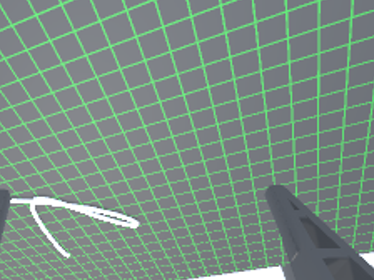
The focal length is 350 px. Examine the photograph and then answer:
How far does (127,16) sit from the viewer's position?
211 mm

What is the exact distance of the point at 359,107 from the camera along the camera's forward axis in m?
0.283

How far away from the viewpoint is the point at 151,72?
0.238 m

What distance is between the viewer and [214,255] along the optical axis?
400mm

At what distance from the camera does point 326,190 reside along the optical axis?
342 mm

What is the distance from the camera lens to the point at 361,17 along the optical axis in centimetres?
23.8
